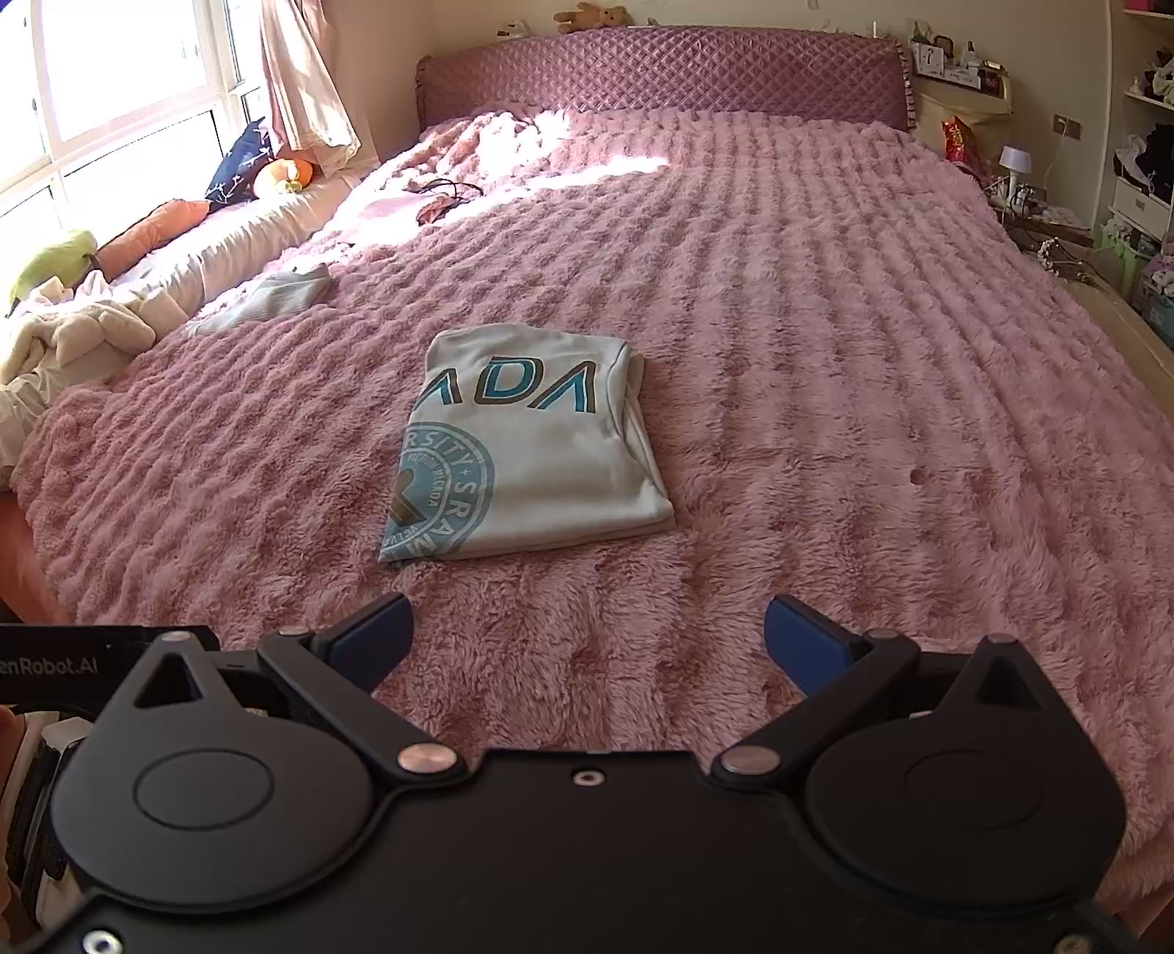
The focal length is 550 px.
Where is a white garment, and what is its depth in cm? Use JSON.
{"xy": [523, 448], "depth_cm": 52.0}
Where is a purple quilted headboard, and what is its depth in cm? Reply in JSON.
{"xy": [805, 74], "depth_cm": 153.3}
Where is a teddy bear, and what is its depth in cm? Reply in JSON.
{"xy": [588, 17], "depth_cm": 168.5}
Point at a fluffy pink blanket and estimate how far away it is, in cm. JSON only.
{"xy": [890, 425], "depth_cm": 52.0}
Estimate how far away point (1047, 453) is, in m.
0.439
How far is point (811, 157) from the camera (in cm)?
140.8
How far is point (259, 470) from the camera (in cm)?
56.4
